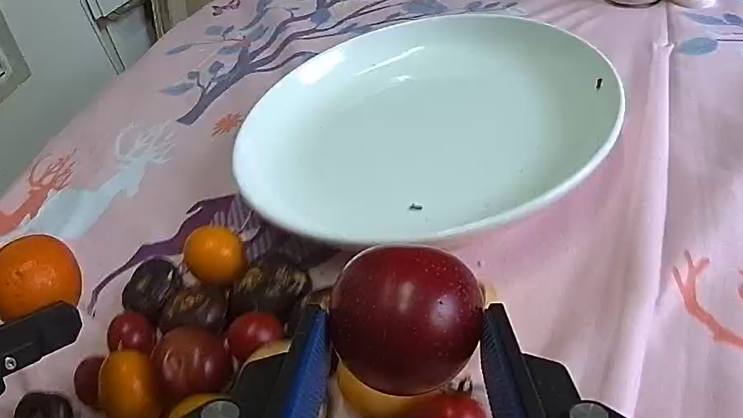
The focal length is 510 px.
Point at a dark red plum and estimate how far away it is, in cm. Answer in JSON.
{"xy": [406, 319], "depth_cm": 11.1}
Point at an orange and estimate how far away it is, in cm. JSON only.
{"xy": [33, 276], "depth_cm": 16.0}
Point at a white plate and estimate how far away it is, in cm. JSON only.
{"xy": [429, 130], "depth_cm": 34.8}
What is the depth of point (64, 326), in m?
0.164
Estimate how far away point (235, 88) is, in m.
0.488
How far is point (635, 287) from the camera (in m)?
0.217
